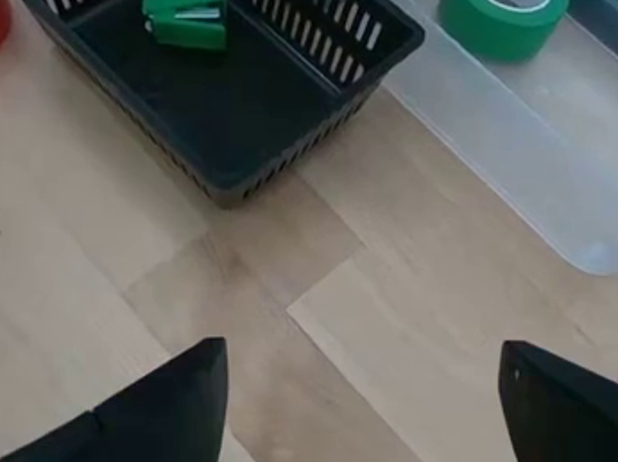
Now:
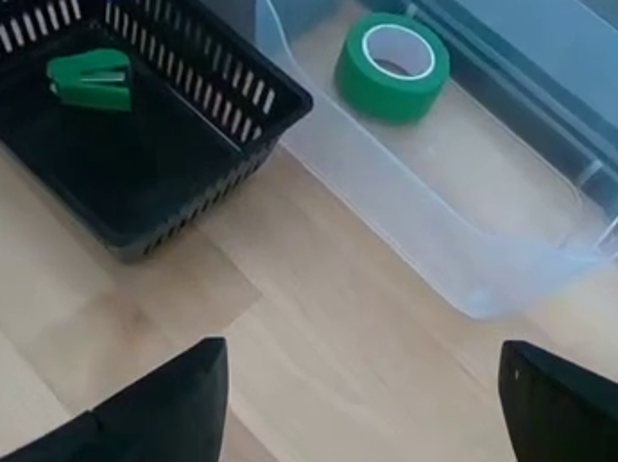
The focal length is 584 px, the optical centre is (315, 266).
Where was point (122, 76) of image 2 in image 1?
[217, 12]
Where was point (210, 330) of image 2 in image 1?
[309, 279]
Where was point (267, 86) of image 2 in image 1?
[373, 19]
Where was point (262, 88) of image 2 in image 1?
[367, 22]
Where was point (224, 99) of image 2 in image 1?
[324, 35]
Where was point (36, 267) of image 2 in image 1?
[135, 211]
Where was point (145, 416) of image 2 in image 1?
on the gripper
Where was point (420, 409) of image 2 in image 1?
hidden
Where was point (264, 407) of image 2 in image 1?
[365, 360]
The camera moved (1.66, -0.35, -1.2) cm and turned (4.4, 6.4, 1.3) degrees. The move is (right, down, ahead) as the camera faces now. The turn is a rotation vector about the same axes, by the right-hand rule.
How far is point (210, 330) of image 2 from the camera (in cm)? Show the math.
In image 1: (309, 279)
Lens distortion: small
Corrected for the turn = (309, 279) rotated by (-4.4, -6.4, -1.3) degrees = (244, 325)
Shift in x = 244 - 210 = 34 px
Pixels from centre = 244 - 315 = -71 px
Depth = (focal length · move right - pixels from centre · move ahead) / shift = (584 · 1.66 - (-71) · (-1.2)) / 34 = (969.44 - 85.2) / 34 = 884.24 / 34 = 26.0 cm
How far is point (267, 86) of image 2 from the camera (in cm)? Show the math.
In image 1: (373, 19)
Lens distortion: small
Corrected for the turn = (373, 19) rotated by (-4.4, -6.4, -1.3) degrees = (302, 71)
Shift in x = 302 - 267 = 35 px
Pixels from centre = 302 - 315 = -13 px
Depth = (focal length · move right - pixels from centre · move ahead) / shift = (584 · 1.66 - (-13) · (-1.2)) / 35 = (969.44 - 15.6) / 35 = 953.84 / 35 = 27.3 cm
